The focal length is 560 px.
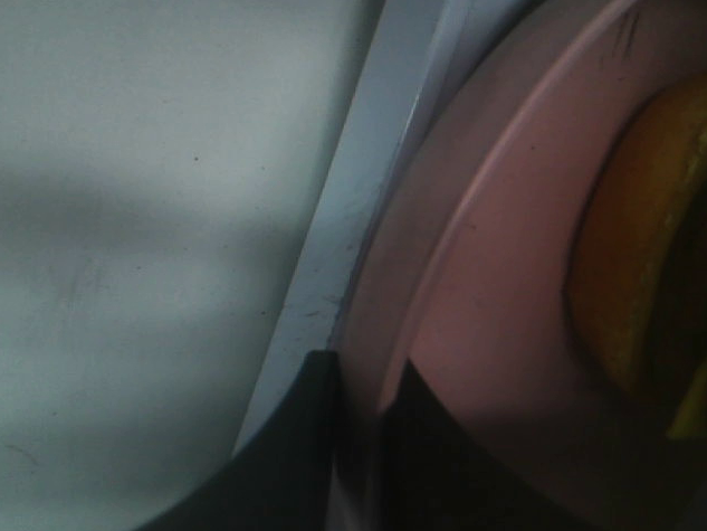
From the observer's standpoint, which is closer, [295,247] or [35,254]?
[35,254]

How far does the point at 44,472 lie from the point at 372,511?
0.122 meters

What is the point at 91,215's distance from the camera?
155 millimetres

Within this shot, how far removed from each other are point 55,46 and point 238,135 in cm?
5.2

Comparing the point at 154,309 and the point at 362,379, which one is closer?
the point at 362,379

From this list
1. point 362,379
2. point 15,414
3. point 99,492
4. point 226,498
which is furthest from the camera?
point 99,492

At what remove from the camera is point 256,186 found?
0.178 m

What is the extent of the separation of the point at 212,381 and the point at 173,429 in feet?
0.064

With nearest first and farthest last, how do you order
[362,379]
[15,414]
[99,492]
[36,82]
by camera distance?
1. [362,379]
2. [36,82]
3. [15,414]
4. [99,492]

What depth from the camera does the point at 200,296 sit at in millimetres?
179

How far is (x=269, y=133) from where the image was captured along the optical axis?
0.175 metres

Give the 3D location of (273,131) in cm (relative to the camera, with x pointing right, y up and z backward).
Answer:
(-2.6, 4.3, -17.6)

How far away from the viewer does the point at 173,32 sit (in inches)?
5.98

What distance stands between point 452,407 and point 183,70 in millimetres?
116

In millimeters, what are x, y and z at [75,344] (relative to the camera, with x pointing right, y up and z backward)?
(-80, -23, -163)

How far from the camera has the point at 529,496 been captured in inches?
2.68

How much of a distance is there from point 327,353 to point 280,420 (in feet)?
0.089

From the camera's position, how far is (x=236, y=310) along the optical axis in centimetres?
18.8

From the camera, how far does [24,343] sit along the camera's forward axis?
0.155 metres

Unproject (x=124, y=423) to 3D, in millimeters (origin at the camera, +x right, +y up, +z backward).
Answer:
(-72, -49, -178)

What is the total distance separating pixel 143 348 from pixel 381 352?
107 mm

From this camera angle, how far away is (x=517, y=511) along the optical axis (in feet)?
0.211
